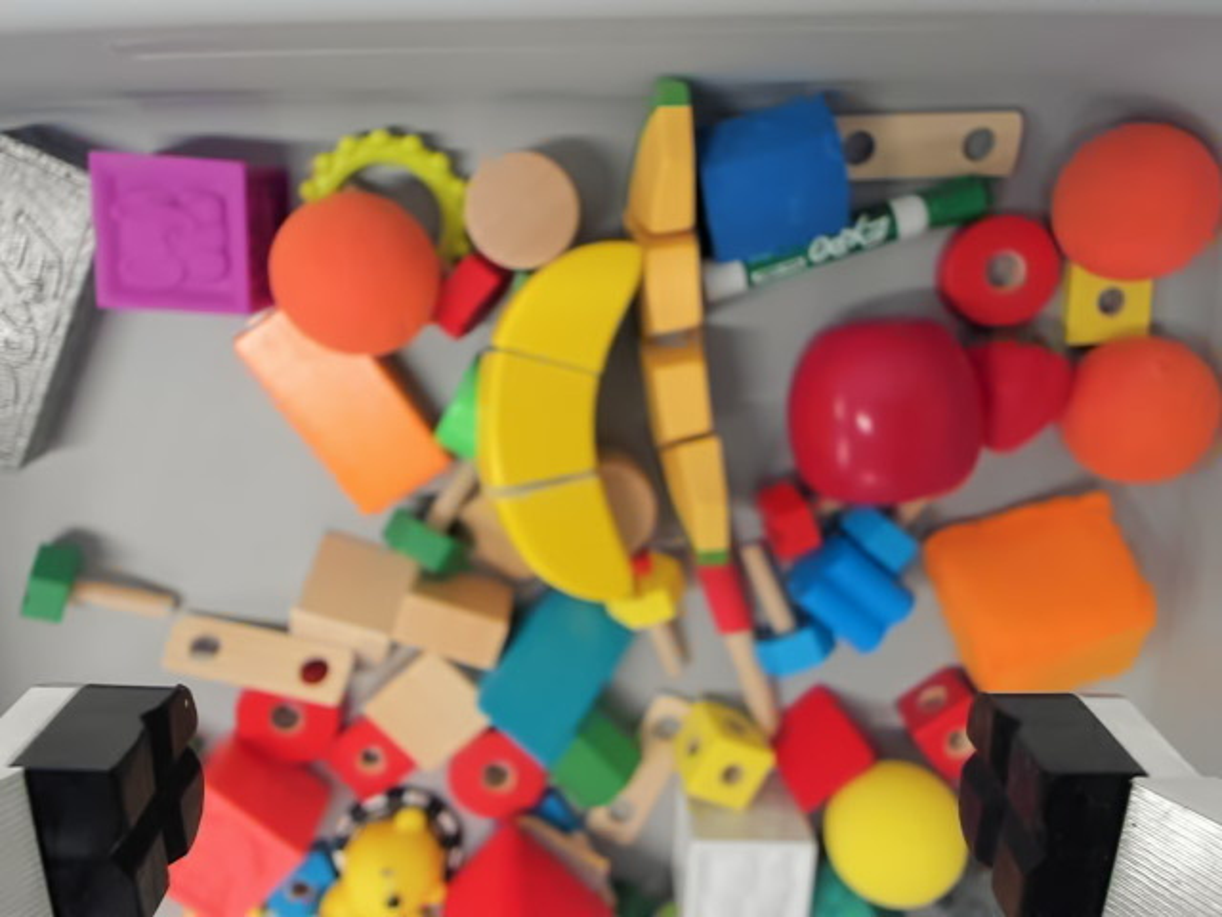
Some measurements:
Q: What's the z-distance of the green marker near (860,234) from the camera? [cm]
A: Looks like 39.5 cm.
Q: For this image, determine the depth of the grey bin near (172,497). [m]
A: It's about 0.428 m away.
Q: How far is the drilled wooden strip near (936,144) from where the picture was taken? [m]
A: The depth is 0.402 m.
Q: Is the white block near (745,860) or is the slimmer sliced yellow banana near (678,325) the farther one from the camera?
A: The white block is more distant.
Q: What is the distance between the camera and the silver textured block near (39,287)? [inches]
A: It's 14.8 in away.
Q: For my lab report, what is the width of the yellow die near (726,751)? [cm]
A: It's about 4.6 cm across.
